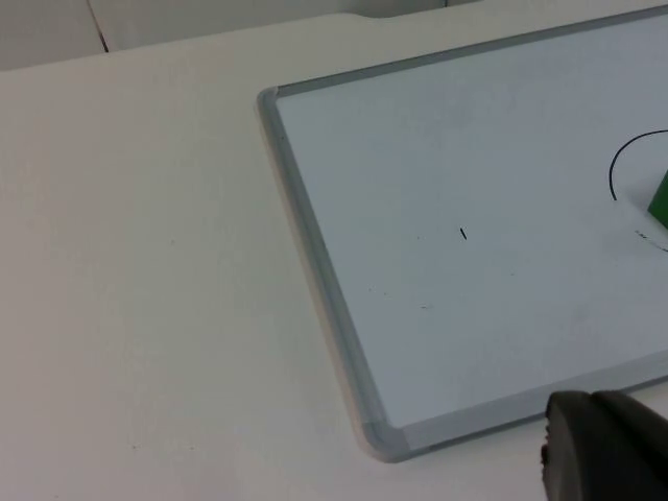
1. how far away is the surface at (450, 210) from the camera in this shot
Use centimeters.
52.1 cm
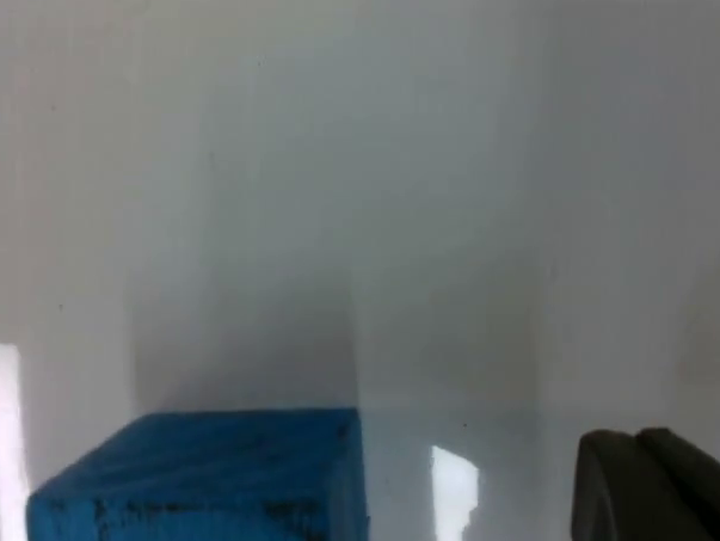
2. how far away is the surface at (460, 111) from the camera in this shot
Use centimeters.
15.1 cm
